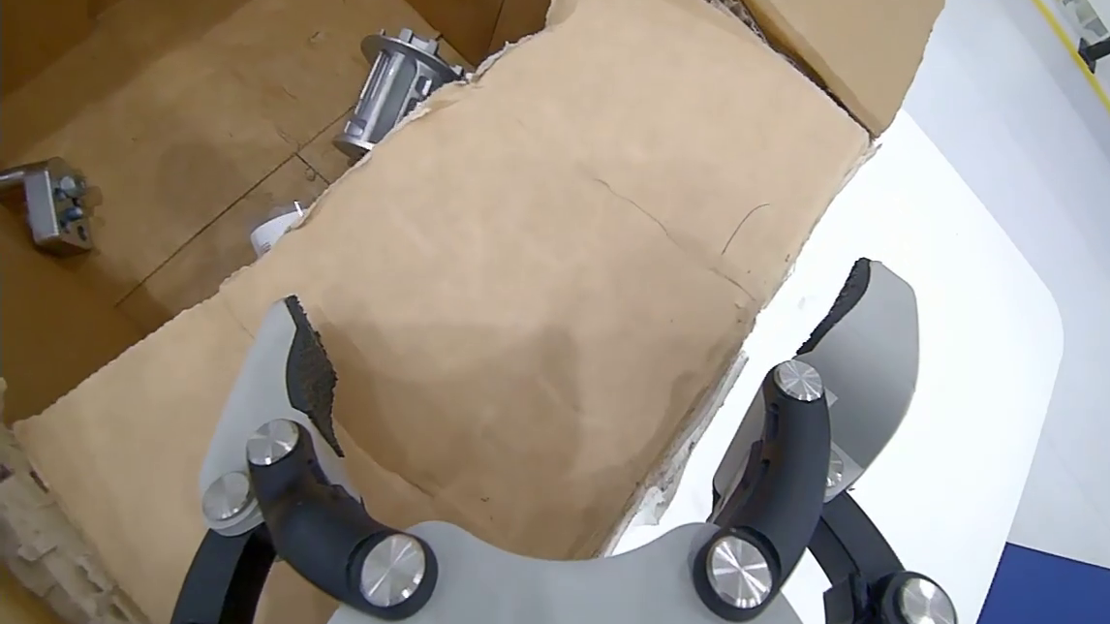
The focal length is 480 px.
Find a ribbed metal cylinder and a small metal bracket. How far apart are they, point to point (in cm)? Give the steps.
Ribbed metal cylinder: at (394, 93), depth ≈ 22.3 cm
Small metal bracket: at (52, 205), depth ≈ 19.4 cm
Gap across the image ≈ 14.3 cm
Depth gap = 22.3 - 19.4 = 2.9 cm
Total distance = sqrt(gap across the image^2 + depth gap^2) = sqrt(14.3^2 + 2.9^2) = 14.6 cm
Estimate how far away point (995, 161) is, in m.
1.583
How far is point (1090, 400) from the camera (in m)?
1.537
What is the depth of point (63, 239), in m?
0.196
